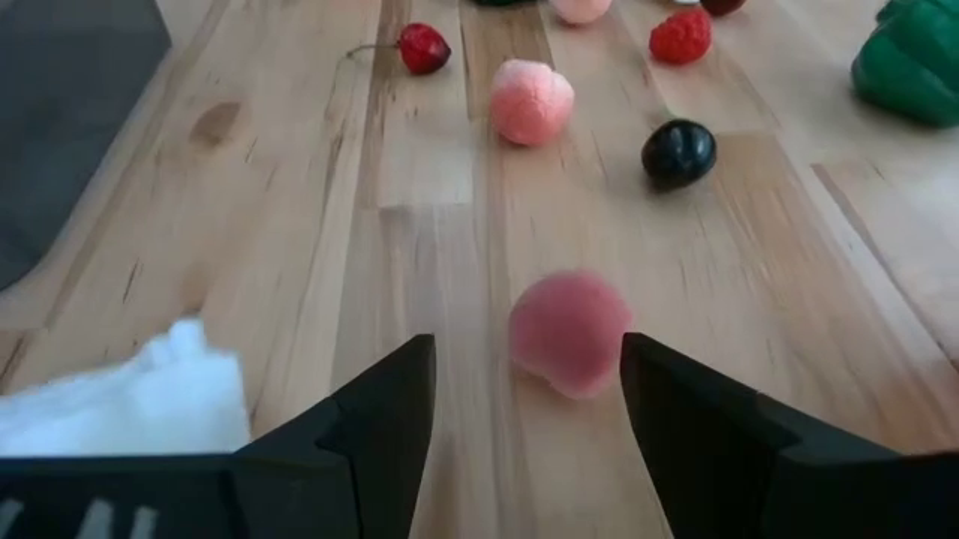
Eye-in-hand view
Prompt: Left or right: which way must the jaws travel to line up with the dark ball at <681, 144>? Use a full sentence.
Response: The lateral correction needed for the dark ball at <681, 144> is to the right.

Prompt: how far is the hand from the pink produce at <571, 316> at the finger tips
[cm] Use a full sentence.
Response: From the end effector fingertips to the pink produce at <571, 316> it is 1.7cm.

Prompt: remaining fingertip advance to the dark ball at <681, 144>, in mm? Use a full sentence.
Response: Only counting the approach direction, the dark ball at <681, 144> is forward of the fingertip plane by 77mm.

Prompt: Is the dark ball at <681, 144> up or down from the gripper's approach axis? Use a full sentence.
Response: In the tool frame, the vertical direction toward the dark ball at <681, 144> is up.

